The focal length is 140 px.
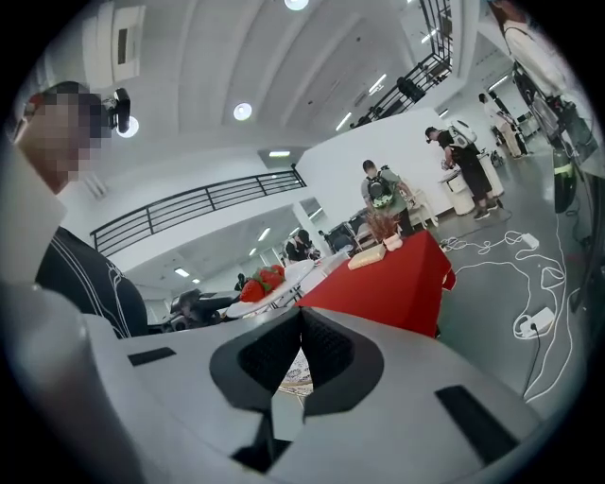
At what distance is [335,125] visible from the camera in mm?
4831

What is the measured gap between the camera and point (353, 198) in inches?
140.27

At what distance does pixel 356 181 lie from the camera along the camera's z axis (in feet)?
10.975

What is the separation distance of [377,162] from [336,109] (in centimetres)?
344.2

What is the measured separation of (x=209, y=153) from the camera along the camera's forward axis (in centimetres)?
343.6

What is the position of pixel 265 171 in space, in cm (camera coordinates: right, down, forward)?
(-121.1, -218.8, 425.7)

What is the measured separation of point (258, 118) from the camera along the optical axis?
377.8 cm

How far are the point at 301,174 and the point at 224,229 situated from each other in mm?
3039

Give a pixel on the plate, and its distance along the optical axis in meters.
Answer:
[285, 278], 0.235 meters

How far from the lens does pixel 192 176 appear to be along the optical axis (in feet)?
10.022

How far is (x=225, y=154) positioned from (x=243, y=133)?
0.989 meters

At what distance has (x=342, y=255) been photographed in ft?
6.997

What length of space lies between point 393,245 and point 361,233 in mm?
2162

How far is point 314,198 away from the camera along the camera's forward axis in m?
4.595

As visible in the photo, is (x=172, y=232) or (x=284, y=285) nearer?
(x=284, y=285)

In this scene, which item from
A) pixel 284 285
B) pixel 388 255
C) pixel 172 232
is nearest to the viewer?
pixel 284 285

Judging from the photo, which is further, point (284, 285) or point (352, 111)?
point (352, 111)

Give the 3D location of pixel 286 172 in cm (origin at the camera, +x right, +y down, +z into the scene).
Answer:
(-53.8, -226.7, 454.4)
